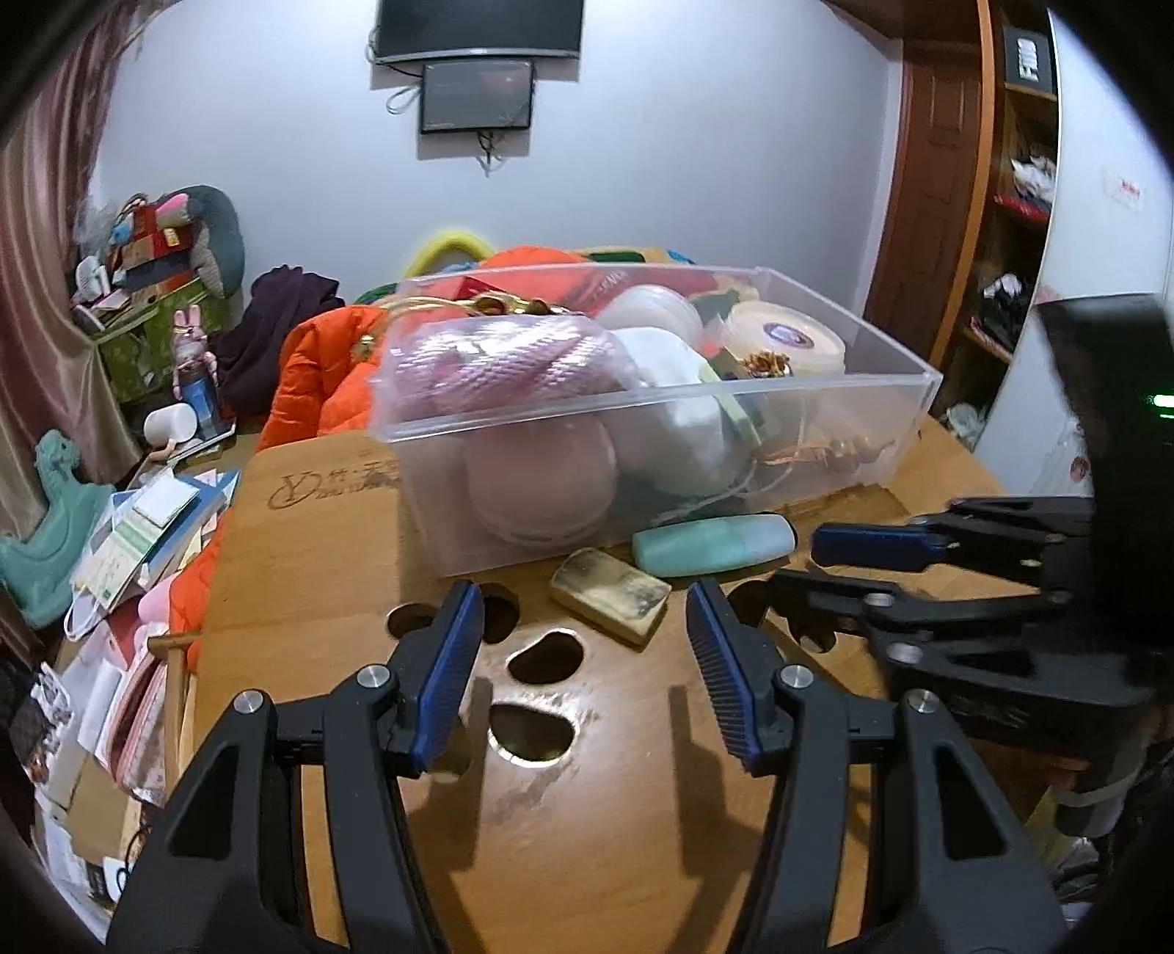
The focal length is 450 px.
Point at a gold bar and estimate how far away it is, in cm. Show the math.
Position in the image: (611, 595)
Opposite edges: (557, 568), (660, 621)
Apparent span = sqrt((660 - 557)**2 + (621 - 568)**2) = 116 px
Physical span ~ 4.0 cm
Distance from the camera = focal length * physical span / apparent span = 450 * 4.0 / 116 = 15.5 cm
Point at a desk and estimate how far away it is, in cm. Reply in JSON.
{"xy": [588, 845], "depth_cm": 9.2}
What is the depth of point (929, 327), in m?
1.558
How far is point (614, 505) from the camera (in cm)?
16.0
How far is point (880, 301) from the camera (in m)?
1.869
